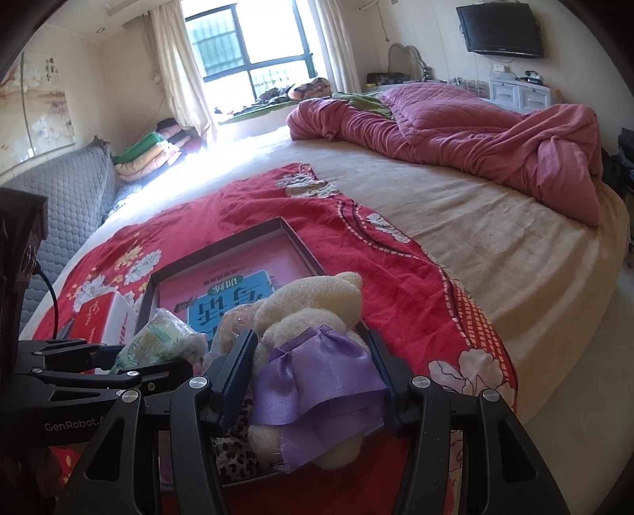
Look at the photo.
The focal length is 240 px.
Operator: Compute the depth of the spot at column 321, row 172 in camera coordinates. [inches] Number only.
Robot: 23.3
Operator: the depth at the spot at column 334, row 426? [inches] Number only.
Robot: 2.7
Operator: How far does the spot at column 178, row 335 lie from the point of view of this shot? [inches] Number only.
Robot: 5.7
Operator: The spot at column 497, row 143 farther than the spot at column 227, row 382 by? [inches] Number only.
Robot: 11.0
Operator: What is the distance between the camera and the spot at column 230, row 281? [inches] Number only.
Robot: 12.2
Operator: How far into the scene is the spot at column 458, row 230, counting from the camera? [inches] Number only.
Robot: 11.5
Operator: Kindly provide the distance between the spot at column 497, row 143 and the spot at column 321, row 172. [inches] Number only.
Robot: 17.4
Operator: Distance from the spot at column 458, row 230 to the spot at column 230, row 281? [inches] Number only.
Robot: 12.5
